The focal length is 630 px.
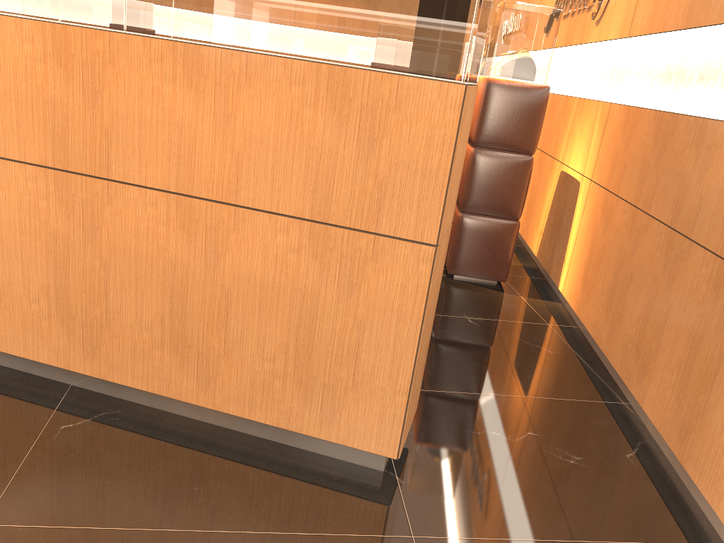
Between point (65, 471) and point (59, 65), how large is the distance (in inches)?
55.9

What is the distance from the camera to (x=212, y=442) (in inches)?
95.9

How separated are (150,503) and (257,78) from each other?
144 centimetres

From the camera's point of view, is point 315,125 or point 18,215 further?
point 18,215

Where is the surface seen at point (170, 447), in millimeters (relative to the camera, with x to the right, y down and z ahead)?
(-725, 664, 2368)

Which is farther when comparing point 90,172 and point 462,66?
point 90,172

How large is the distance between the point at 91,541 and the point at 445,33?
6.10 feet

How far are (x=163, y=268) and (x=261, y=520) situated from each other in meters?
0.97

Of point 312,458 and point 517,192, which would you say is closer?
point 312,458

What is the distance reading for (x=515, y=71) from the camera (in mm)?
4361

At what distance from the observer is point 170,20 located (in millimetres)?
2078

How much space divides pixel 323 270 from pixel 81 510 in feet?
3.59

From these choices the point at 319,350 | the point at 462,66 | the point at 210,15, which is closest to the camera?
the point at 462,66

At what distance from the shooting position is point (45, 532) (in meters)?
1.89

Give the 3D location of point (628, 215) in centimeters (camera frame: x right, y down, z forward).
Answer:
(149, -32, 352)

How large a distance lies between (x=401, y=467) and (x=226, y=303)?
93cm

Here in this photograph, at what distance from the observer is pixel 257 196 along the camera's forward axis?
2.17m

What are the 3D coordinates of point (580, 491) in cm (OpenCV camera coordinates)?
(86, 87, 247)

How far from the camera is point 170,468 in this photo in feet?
7.39

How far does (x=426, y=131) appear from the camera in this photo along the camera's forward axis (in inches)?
77.3

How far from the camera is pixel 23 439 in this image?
2.29m

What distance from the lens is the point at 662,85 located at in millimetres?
3346

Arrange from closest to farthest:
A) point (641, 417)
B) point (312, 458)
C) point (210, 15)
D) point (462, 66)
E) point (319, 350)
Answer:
1. point (462, 66)
2. point (210, 15)
3. point (319, 350)
4. point (312, 458)
5. point (641, 417)
